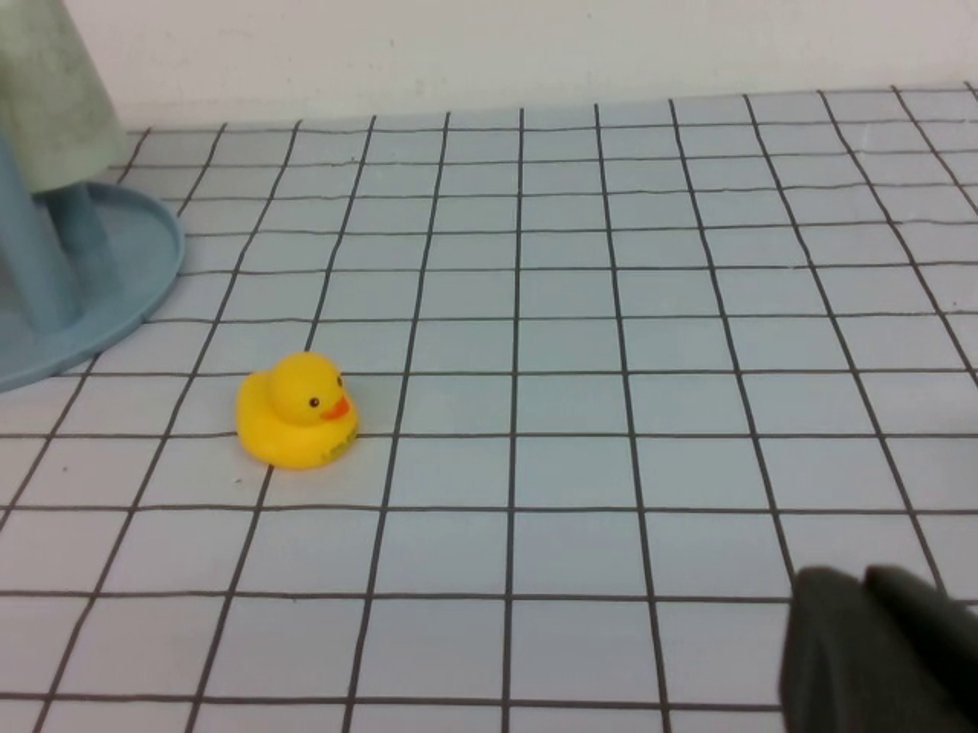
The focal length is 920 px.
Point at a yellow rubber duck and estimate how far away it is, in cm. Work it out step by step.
Position in the image: (297, 413)
Edge pixels: (241, 438), (346, 393)
Size in pixels = sqrt((346 - 241)^2 + (438 - 393)^2) = 114 px
True size: about 3.8 cm
Depth = focal length * true size / size in pixels = 920 * 3.8 / 114 = 30.7 cm
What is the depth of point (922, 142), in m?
0.455
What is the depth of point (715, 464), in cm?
30.3
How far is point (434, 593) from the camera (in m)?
0.268
